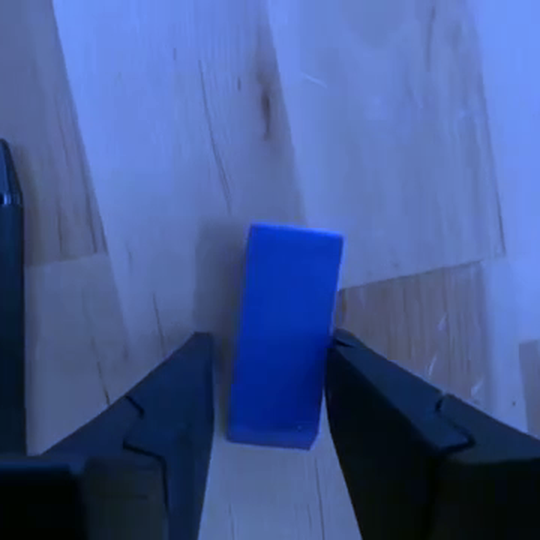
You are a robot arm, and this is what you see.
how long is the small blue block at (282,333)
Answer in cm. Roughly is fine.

4

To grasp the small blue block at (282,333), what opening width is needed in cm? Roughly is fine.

2

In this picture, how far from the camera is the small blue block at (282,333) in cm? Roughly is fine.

10

